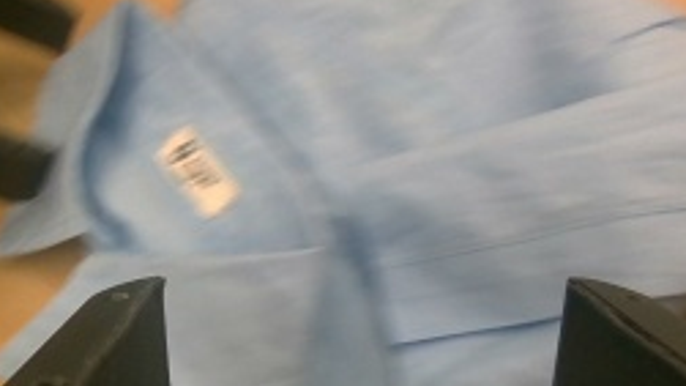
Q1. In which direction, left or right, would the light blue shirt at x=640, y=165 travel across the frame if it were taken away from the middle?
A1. right

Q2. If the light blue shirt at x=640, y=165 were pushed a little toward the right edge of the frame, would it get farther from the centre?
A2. yes

